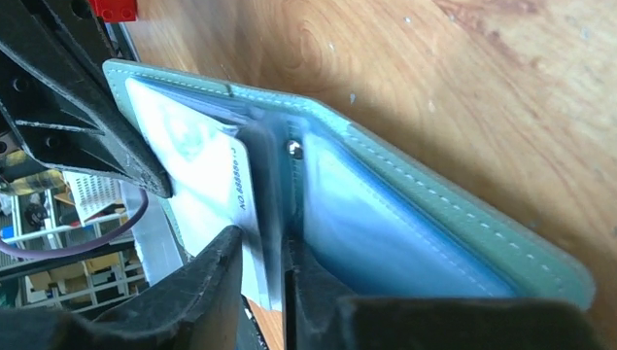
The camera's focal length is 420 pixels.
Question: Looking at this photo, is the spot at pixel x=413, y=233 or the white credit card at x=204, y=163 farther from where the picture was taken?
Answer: the white credit card at x=204, y=163

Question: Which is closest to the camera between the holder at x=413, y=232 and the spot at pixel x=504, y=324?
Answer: the spot at pixel x=504, y=324

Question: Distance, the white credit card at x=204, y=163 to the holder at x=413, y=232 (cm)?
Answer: 7.3 cm

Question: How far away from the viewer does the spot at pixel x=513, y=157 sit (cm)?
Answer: 7.9 cm

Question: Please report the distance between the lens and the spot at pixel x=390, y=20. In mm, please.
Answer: 99 mm

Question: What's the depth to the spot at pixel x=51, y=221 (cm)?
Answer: 415.6 cm

